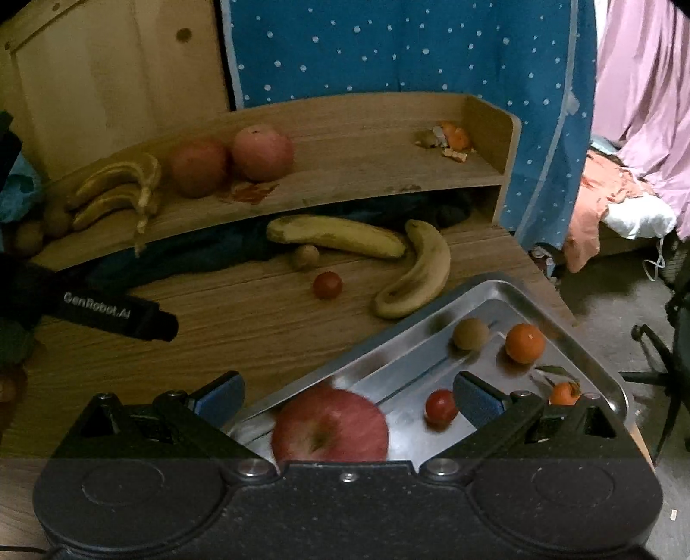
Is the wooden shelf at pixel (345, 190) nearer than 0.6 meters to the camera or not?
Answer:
yes
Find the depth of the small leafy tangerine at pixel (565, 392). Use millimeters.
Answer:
194 millimeters.
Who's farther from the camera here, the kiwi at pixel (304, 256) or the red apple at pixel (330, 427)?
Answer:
The kiwi.
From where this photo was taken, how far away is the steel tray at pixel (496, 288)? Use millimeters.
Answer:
I'd estimate 287 millimeters.
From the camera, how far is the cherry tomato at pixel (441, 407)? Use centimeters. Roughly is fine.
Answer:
Looks like 21 centimeters.
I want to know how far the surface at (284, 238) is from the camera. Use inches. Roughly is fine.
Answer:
It's 11 inches away.
